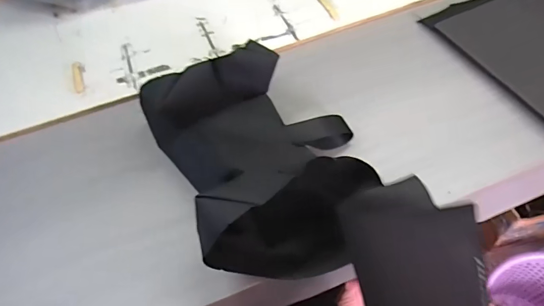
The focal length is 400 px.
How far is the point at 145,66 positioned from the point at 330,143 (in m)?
0.276

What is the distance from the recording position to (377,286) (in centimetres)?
24.1

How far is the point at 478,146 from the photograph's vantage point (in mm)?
451

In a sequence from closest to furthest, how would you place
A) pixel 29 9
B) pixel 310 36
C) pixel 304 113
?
pixel 304 113, pixel 310 36, pixel 29 9

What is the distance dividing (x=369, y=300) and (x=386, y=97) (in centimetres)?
32.5

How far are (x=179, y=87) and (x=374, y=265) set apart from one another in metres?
0.258

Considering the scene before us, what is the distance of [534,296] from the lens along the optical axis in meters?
0.964

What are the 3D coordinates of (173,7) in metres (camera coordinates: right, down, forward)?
(-0.150, -0.221, 0.616)

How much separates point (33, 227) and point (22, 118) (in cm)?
22.0

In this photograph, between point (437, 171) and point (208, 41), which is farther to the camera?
point (208, 41)

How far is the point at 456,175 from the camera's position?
1.421 ft

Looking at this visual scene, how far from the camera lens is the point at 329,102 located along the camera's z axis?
50.7 cm

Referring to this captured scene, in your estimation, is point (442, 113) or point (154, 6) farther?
point (154, 6)

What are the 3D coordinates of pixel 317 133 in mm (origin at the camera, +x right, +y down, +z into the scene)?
(49, -21, 436)

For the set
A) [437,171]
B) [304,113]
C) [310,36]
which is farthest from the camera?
[310,36]

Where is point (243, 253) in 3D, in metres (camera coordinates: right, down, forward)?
(-0.024, 0.086, 0.345)

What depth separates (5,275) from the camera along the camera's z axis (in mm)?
409

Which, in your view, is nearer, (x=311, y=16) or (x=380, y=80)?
(x=380, y=80)

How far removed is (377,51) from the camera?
1.814 ft

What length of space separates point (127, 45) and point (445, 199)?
1.502ft

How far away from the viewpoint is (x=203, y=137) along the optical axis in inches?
15.41

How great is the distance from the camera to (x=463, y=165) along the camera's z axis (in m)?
0.439

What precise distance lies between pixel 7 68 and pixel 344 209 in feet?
1.948
